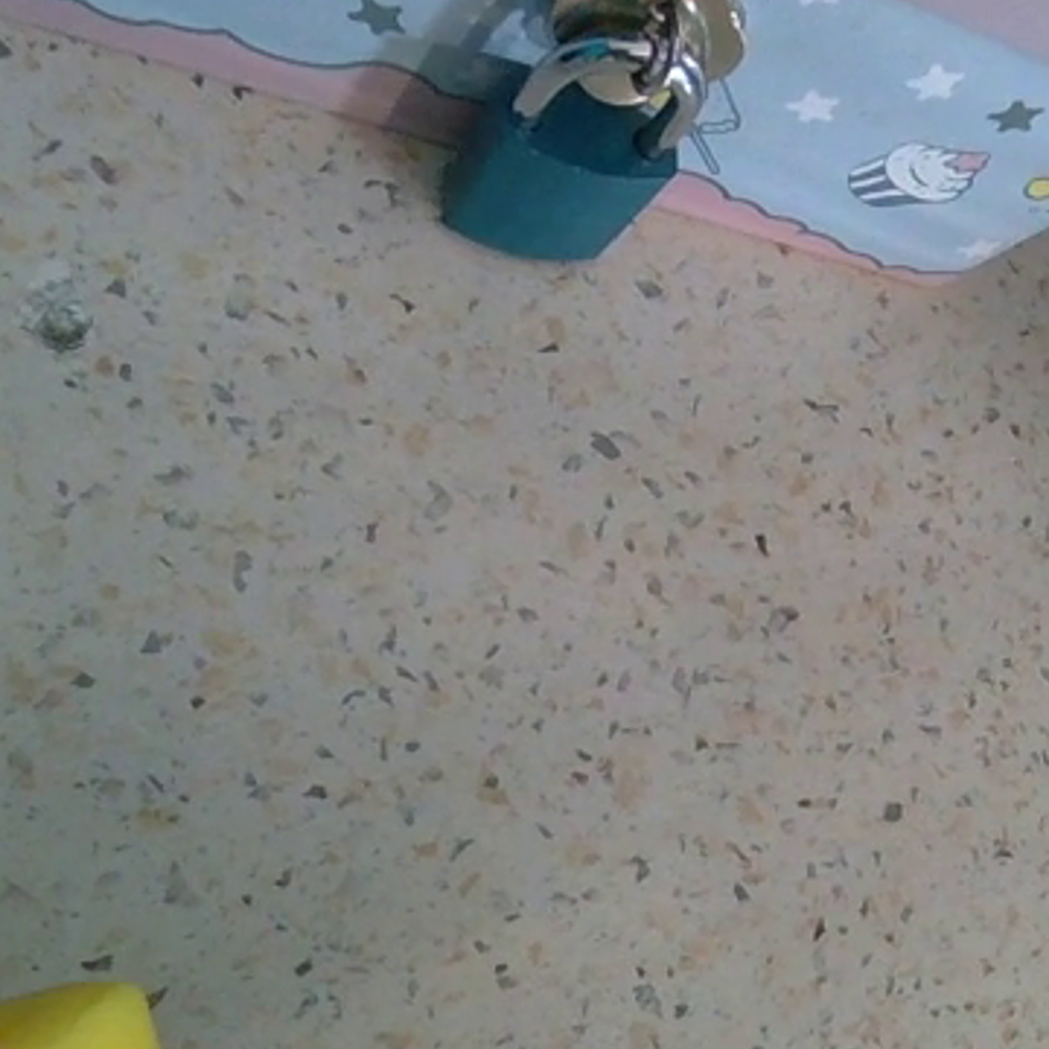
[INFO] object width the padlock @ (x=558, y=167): 2 centimetres
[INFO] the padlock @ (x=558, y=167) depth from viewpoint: 14 centimetres
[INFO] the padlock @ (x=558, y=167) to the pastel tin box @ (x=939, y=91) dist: 5 centimetres
